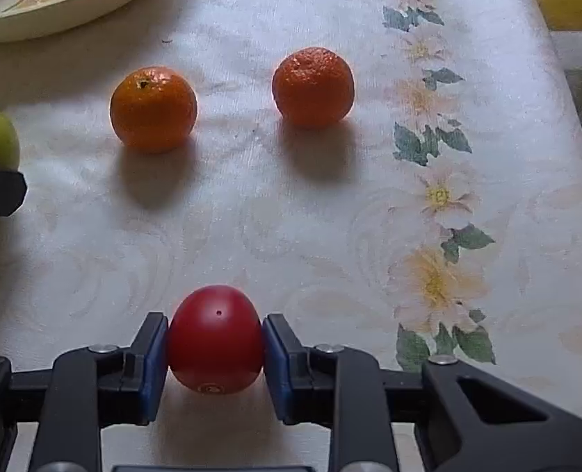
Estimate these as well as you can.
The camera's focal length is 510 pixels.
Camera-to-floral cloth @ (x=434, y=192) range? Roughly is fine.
21 centimetres

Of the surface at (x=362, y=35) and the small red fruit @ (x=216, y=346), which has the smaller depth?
the small red fruit @ (x=216, y=346)

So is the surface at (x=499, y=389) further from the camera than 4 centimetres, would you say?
yep

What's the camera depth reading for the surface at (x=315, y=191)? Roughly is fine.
21 centimetres

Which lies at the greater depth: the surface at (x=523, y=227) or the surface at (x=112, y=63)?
the surface at (x=112, y=63)

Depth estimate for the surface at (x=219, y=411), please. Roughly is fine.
16 centimetres

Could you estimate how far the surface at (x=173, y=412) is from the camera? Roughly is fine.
16 centimetres

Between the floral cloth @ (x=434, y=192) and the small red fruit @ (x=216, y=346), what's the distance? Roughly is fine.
12 centimetres

